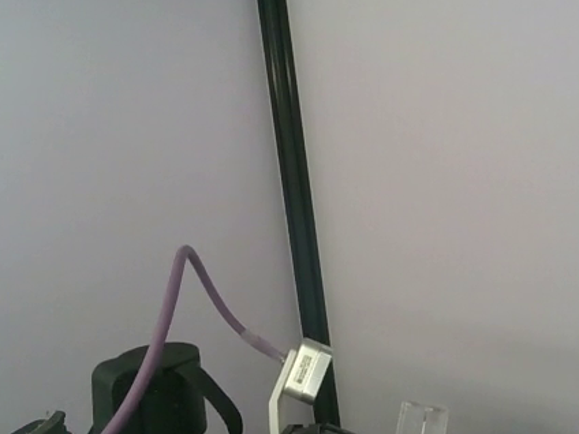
Can you tell how far the spot at [514, 53] is from the camera?
a: 19.4 in
b: 12.0 in
Answer:
a
Need to know if the spot at [288, 191] is further from the camera than the spot at [64, 148].
a: No
b: Yes
Answer:
b
What's the range from the camera to the spot at [250, 277]?
a: 29.3 in
b: 46.9 in
Answer:
a
i need the depth for the spot at [146, 11]
a: 8.1 in
b: 26.1 in
c: 46.8 in
d: 14.5 in
Answer:
b
